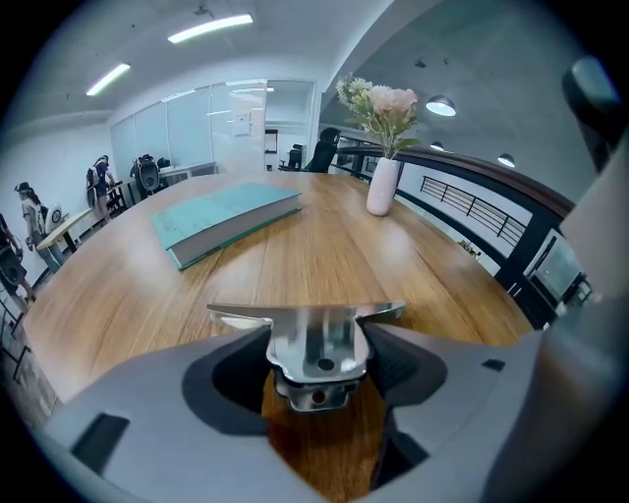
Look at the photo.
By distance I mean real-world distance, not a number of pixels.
**Question:** How much distance lies between the spot at column 391, row 340 and the spot at column 303, row 246, point to point?
**Answer:** 0.155 m

**Question:** What's the depth to the spot at column 217, row 208?
**Answer:** 0.200 m

**Question:** Find the distance between the spot at column 187, row 252 and the camera.
**Answer:** 0.144 m

**Question:** Is the spot at column 391, row 340 nearer to the camera than the spot at column 340, row 218, or the other way round?
**Answer:** The spot at column 391, row 340

